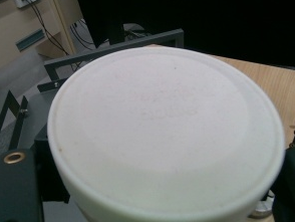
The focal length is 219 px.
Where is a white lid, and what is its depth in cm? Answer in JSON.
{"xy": [165, 132], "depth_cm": 7.1}
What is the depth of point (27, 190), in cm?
6.1
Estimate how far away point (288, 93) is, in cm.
42.8
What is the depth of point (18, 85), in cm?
204.6
